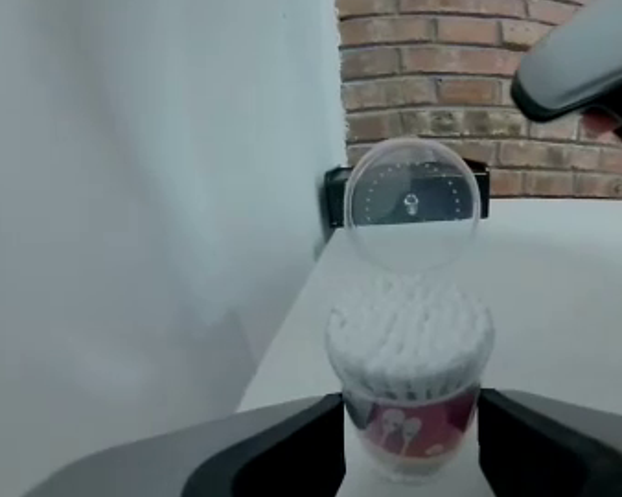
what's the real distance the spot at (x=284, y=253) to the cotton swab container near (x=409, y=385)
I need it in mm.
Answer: About 267mm, straight-line.
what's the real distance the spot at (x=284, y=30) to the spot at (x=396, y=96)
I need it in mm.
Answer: About 239mm, straight-line.
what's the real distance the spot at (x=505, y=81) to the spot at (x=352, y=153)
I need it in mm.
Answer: About 316mm, straight-line.
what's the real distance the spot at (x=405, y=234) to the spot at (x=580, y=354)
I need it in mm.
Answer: About 252mm, straight-line.
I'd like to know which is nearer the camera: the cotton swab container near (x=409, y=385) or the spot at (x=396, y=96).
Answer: The cotton swab container near (x=409, y=385) sits closer.
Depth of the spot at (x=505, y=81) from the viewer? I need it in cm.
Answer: That's 38cm.
